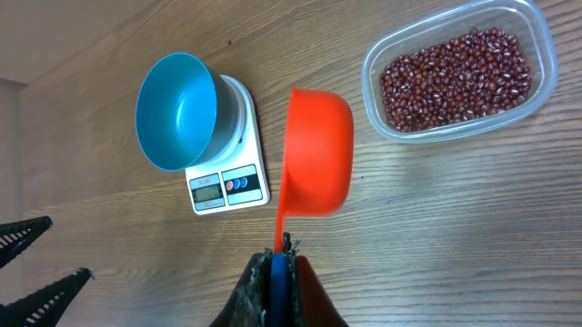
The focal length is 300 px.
So how far away from us is the blue bowl @ <177, 109> in this picture, in meters? Round it.
0.49
Out of the white scale @ <228, 185> and the dark red-brown beans @ <455, 76>, which one is the farther away?
white scale
depth of the point at <561, 173>
Measure in meters. Round it.
0.29
Estimate depth: the point at <194, 232>. Measure in meters. Round it.
0.53
Depth of the point at <159, 118> from the viewer, in meters? Round it.
0.48
Guess how far the point at <318, 223> is from the lens. Measure in meters. Round it.
0.41
